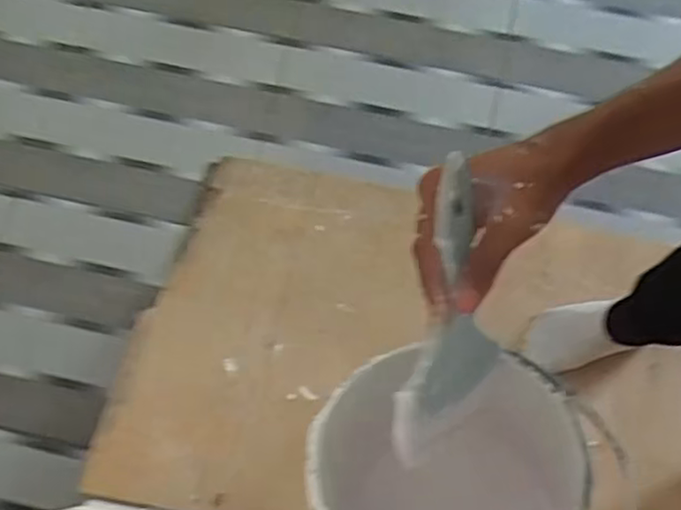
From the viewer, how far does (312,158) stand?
4.268 ft

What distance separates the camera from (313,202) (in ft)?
4.20

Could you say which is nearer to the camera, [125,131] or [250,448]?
[250,448]

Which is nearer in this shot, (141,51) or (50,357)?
(50,357)

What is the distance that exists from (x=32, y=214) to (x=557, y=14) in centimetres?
110.9

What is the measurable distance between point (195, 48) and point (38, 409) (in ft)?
2.42

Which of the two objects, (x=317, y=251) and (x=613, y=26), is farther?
(x=613, y=26)

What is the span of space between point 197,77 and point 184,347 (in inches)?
21.37

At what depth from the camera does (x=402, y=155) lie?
130.3 centimetres

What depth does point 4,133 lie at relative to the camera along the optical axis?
135.9cm

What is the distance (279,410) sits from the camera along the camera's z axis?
117.1 cm

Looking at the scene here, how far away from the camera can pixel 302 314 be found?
1.23 meters

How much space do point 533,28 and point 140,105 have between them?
79.5 centimetres

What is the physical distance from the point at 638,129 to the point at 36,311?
3.684 feet

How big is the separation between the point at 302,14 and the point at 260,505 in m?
0.93

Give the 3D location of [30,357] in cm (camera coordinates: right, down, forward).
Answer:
(-54.7, 18.2, 123.4)

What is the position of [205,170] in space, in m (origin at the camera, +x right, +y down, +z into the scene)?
(-0.255, -0.159, 1.311)

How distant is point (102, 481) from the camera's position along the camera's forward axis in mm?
1083

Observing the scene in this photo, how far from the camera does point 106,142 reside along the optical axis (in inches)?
52.18

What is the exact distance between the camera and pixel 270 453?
115.2 centimetres

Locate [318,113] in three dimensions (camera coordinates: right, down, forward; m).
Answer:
(-0.042, -0.273, 1.331)
